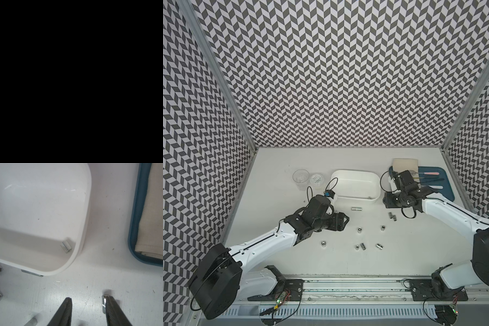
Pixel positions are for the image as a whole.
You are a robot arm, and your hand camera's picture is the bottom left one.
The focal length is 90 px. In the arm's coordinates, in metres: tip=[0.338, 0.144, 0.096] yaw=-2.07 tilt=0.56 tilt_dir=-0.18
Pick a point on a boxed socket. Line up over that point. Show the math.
Boxed socket: at (66, 247)
Where the gripper would land: (91, 278)
Gap right in the image ≈ -0.047 m
Gap up in the image ≈ 0.054 m
Image right, in the arm's axes = (cos(yaw), sin(yaw)) = (cos(-2.07), sin(-2.07)) = (-0.479, -0.878)
Image up, in the arm's axes = (-sin(yaw), cos(yaw)) = (0.878, -0.479)
Move = gap right * image right + gap up * image up = -0.047 * (-0.479, -0.878) + 0.054 * (0.878, -0.479) = (0.070, 0.015) m
Goal = tip + move = (0.338, 0.144) + (0.070, 0.015) = (0.408, 0.159) m
Length of the move = sqrt(0.070^2 + 0.015^2) = 0.072 m
Already lined up (within 0.02 m)? 0.072 >= 0.02, so no
